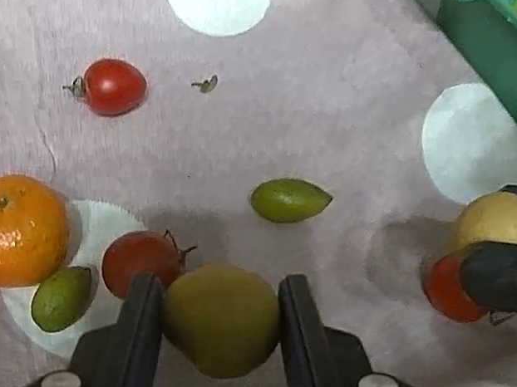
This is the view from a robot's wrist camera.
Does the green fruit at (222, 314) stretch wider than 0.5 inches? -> yes
